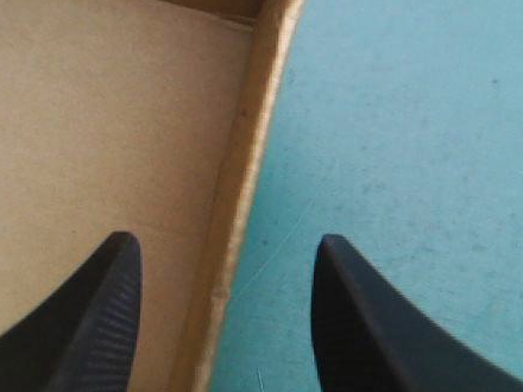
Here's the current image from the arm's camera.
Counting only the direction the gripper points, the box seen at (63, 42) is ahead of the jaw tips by 144 mm.
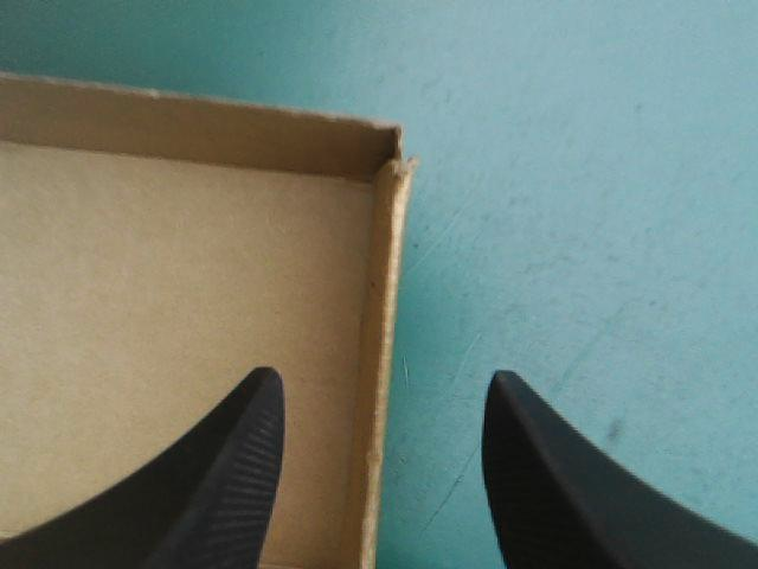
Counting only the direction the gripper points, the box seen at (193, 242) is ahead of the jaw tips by 138 mm.
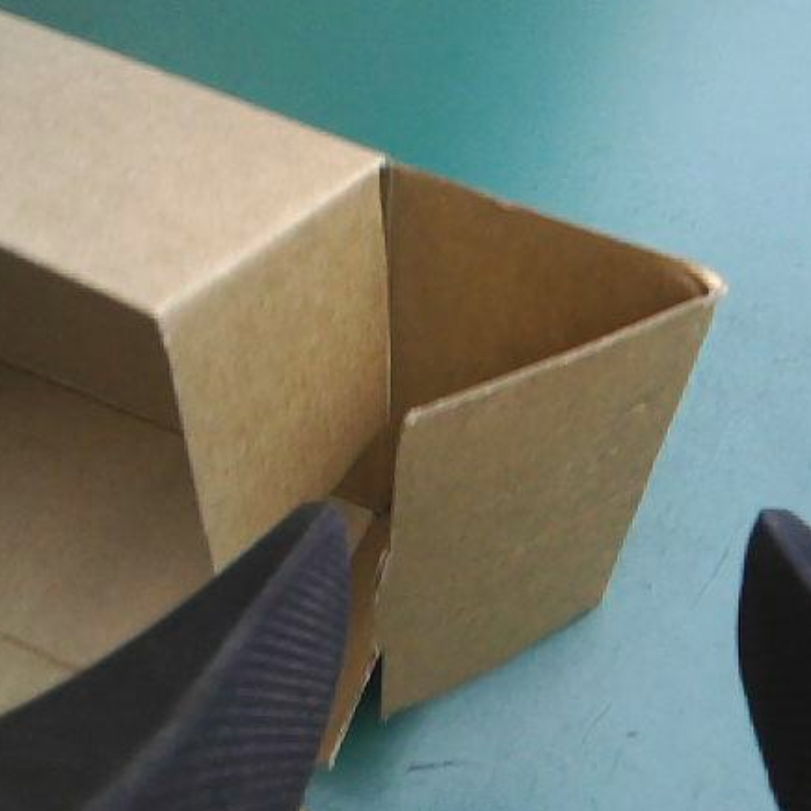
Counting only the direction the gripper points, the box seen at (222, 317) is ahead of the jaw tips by 111 mm.
